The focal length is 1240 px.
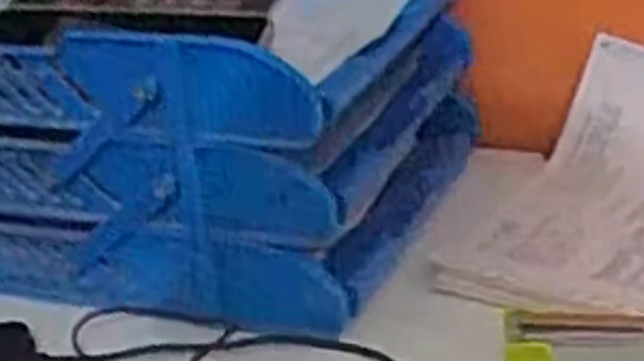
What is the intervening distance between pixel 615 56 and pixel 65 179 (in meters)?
0.345

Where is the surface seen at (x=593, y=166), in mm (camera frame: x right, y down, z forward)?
(166, -9, 765)

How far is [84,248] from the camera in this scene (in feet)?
2.222

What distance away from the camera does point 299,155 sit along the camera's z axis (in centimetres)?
59.8

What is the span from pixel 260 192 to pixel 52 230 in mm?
138

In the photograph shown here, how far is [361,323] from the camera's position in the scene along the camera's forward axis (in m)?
0.645

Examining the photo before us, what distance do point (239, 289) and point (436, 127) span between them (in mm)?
210

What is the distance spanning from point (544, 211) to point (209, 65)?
24.7 cm

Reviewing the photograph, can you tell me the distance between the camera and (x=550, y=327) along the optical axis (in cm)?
58.5

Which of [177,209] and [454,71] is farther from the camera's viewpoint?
[454,71]

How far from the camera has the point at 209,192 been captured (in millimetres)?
624

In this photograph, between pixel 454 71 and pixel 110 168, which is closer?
pixel 110 168

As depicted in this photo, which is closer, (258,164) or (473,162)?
(258,164)

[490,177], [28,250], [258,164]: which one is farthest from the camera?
[490,177]

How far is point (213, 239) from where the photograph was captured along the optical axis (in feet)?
2.086

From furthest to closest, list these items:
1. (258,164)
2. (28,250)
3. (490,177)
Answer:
1. (490,177)
2. (28,250)
3. (258,164)

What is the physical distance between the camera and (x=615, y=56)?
0.771m

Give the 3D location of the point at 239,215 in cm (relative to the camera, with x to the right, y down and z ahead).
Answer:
(-4.1, 1.8, 62.3)

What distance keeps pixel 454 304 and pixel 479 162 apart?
16.0 cm

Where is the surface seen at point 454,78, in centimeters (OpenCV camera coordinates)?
(8.4, -6.5, 79.6)

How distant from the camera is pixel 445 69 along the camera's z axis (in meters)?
0.785

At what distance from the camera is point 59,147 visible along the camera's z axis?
2.136 ft

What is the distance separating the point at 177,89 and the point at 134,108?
0.029 meters
